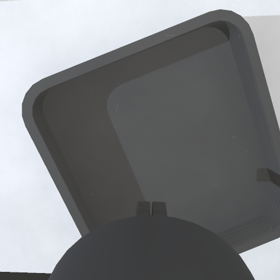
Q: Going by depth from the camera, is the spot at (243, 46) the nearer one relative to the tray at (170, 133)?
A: Yes.
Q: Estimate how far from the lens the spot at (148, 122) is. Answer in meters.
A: 0.208 meters.
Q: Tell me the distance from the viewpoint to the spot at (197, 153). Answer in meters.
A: 0.216 meters.
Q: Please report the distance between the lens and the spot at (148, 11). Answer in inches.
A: 7.6 inches.
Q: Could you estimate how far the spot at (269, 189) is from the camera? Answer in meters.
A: 0.227 meters.
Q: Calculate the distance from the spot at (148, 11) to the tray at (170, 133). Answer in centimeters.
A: 8.7 centimeters.
